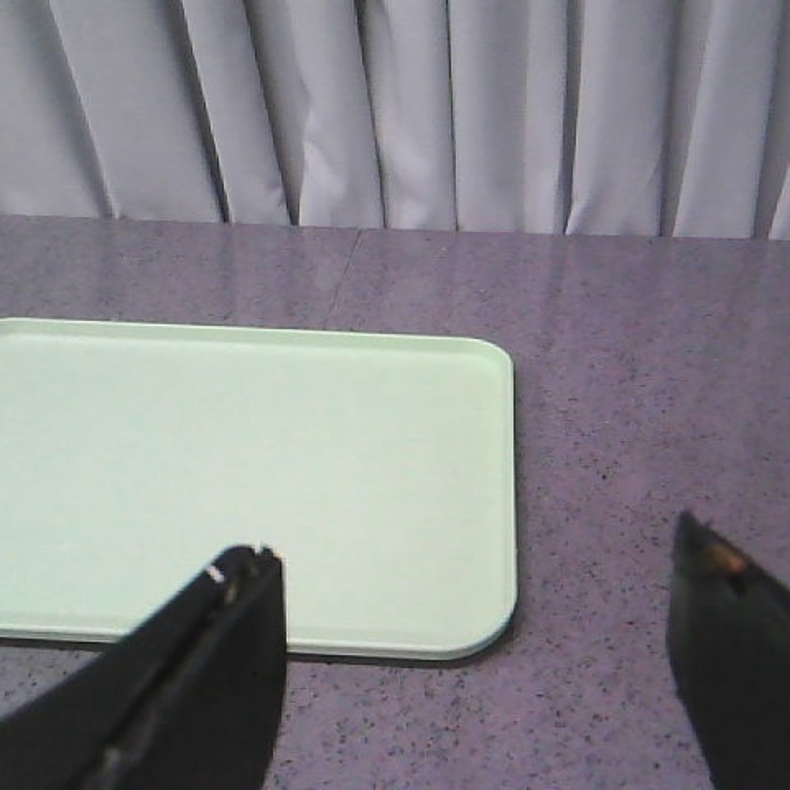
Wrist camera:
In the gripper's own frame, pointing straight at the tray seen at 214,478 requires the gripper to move down.
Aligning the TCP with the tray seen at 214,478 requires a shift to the left.
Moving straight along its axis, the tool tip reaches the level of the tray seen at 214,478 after 29.1 cm.
